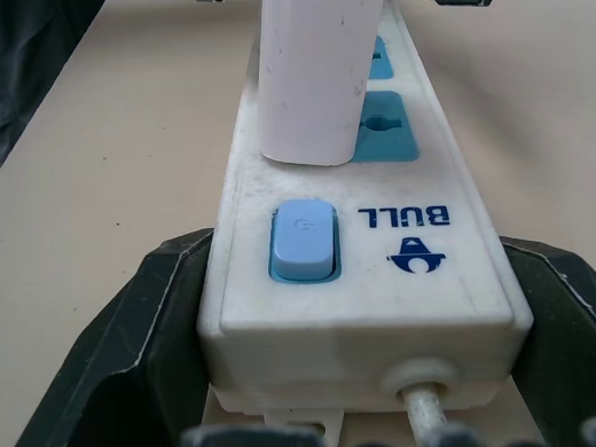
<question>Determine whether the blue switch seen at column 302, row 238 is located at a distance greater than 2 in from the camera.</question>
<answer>yep</answer>
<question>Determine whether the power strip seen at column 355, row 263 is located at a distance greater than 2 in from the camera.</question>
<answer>yep</answer>
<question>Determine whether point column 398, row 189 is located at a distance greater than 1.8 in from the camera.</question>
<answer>yep</answer>
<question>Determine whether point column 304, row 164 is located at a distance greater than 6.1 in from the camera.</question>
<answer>nope</answer>
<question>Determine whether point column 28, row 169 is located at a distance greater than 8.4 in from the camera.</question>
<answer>nope</answer>
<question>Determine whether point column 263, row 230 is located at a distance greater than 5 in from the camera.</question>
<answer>nope</answer>
